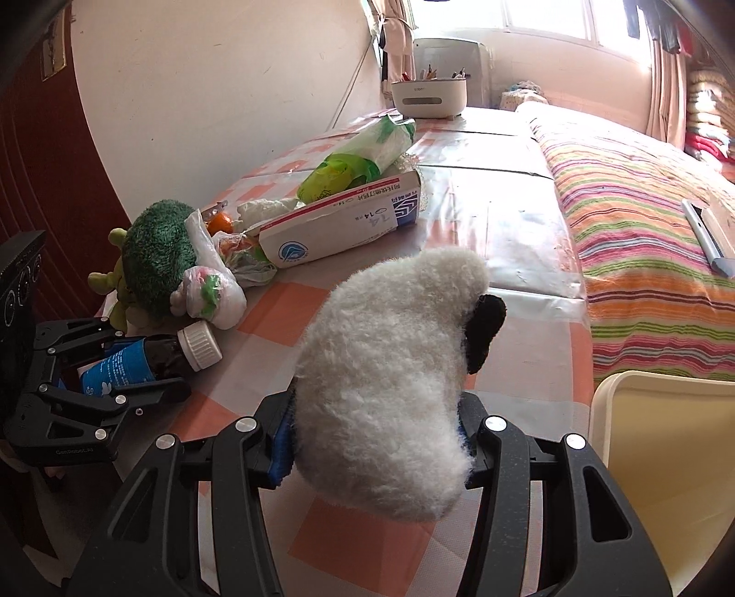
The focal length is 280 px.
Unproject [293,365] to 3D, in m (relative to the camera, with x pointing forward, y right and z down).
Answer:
(0.167, -0.046, 0.039)

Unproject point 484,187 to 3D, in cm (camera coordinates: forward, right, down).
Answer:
(29.5, 13.6, -13.5)

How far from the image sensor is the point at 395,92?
2.037 feet

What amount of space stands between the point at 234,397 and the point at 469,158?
42.8 cm

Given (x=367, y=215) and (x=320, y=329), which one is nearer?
(x=320, y=329)

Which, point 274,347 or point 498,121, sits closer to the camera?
point 274,347

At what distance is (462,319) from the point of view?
0.084 meters

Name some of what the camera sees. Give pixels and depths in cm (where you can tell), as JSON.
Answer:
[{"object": "striped bed", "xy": [643, 221]}, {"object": "fluffy white plush", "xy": [391, 381], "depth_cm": 7.0}, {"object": "cream bin", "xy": [666, 459]}]

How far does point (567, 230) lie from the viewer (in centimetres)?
21.6

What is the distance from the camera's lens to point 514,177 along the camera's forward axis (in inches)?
12.15

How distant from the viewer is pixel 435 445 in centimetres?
6.0

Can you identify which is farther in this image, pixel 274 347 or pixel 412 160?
pixel 412 160

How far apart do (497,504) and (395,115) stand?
0.931 meters

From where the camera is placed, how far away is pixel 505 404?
12.5cm

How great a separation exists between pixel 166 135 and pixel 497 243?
2.363 feet

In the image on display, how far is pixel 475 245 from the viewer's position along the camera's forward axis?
21.8 centimetres

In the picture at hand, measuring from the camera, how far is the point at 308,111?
2.834 feet

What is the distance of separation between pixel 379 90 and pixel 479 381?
167.0 cm
